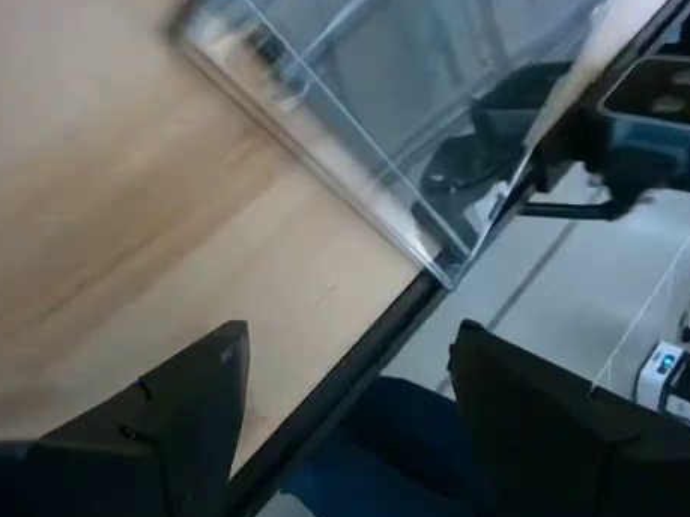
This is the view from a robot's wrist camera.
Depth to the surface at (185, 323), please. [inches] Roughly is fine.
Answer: 5 inches
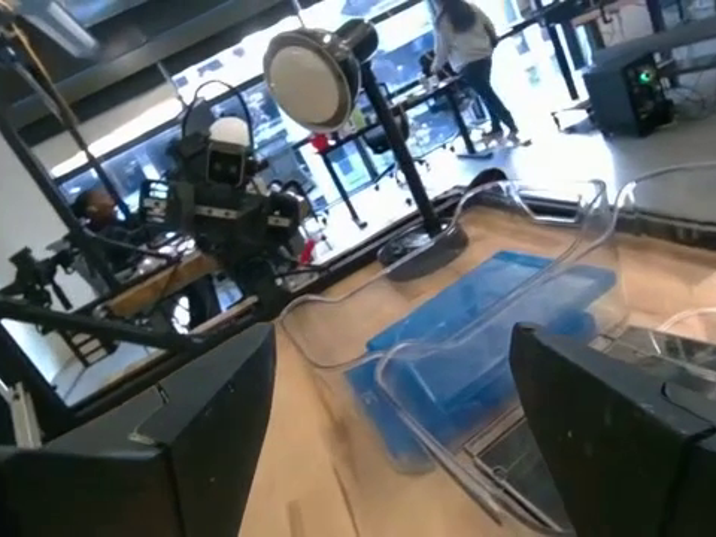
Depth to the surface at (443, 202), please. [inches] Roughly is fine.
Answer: 31 inches
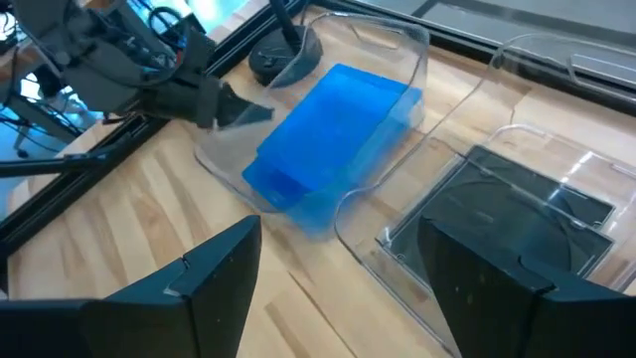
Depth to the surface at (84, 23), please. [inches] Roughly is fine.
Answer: 12 inches
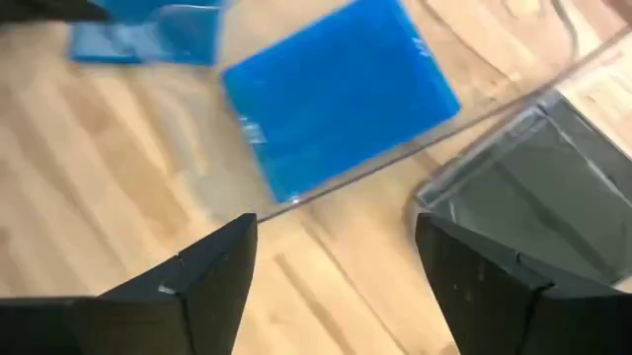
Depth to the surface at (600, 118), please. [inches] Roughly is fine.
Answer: 10 inches
